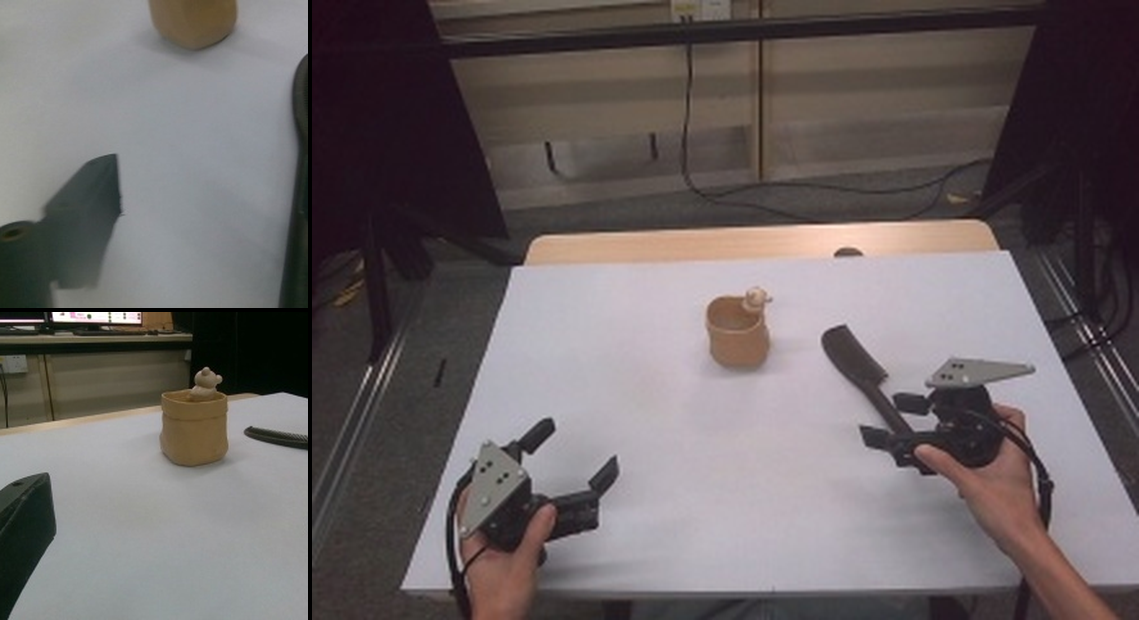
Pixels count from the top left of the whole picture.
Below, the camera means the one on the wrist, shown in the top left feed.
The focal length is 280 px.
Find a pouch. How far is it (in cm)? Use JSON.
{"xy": [193, 21], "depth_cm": 24.0}
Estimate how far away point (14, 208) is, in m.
0.197
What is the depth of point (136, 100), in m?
0.237
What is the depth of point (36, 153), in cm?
22.4
